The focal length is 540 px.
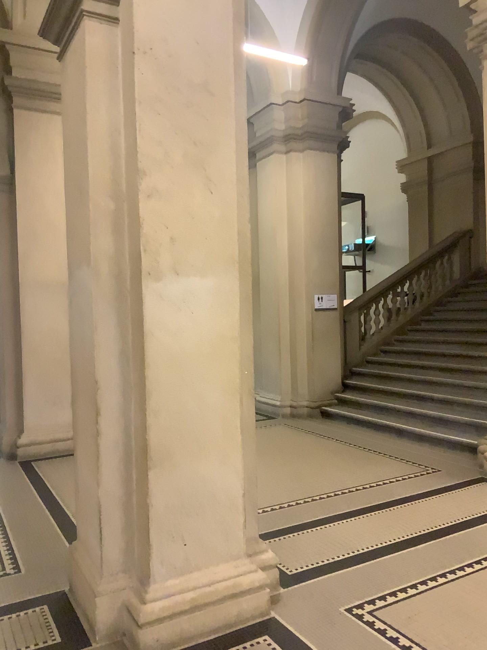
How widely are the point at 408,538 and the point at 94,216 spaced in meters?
2.86

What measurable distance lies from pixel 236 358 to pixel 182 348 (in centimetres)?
35

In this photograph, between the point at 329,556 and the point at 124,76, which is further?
the point at 329,556

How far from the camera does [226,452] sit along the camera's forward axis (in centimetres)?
282

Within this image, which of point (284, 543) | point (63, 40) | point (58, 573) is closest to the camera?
point (63, 40)

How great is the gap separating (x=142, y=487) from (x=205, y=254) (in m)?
1.22

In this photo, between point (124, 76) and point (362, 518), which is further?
point (362, 518)

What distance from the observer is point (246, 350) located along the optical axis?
9.94 feet

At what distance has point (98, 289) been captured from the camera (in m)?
2.68

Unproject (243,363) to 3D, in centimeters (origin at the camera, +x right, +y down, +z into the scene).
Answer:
(1, 25, 302)

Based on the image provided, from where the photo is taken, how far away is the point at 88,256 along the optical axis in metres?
2.69

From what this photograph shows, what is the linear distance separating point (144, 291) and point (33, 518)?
2.48 metres

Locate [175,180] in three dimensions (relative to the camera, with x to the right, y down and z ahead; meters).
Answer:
(-0.33, -0.68, 2.66)

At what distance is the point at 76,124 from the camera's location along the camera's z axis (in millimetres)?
2654

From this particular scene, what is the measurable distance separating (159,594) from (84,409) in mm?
963

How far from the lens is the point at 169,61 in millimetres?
2654

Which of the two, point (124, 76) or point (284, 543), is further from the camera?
point (284, 543)

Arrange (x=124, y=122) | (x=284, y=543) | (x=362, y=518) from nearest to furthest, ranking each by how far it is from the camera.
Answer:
(x=124, y=122)
(x=284, y=543)
(x=362, y=518)

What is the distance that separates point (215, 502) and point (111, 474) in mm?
545

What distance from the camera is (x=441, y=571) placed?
124 inches

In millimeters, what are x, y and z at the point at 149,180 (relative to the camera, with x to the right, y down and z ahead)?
(-446, -661, 2602)

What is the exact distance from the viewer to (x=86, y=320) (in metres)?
2.70

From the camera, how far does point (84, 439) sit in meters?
2.73
